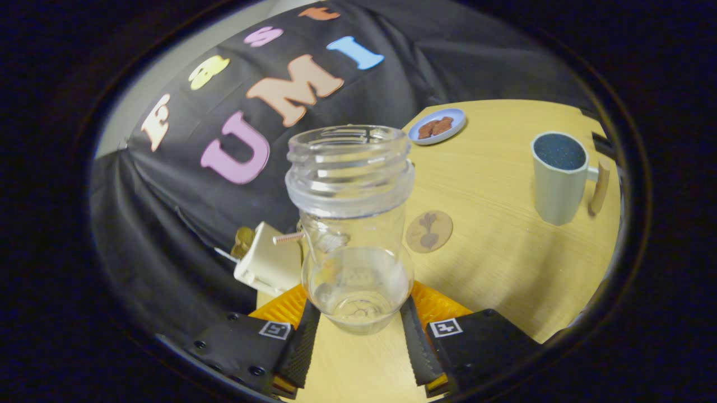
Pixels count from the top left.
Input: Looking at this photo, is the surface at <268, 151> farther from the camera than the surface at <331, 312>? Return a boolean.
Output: True
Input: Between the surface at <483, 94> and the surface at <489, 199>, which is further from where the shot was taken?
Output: surface at <483, 94>
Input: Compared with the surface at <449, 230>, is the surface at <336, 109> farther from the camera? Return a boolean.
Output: True
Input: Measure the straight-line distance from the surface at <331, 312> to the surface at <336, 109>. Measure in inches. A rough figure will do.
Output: 31
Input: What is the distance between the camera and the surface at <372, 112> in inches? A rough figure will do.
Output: 28
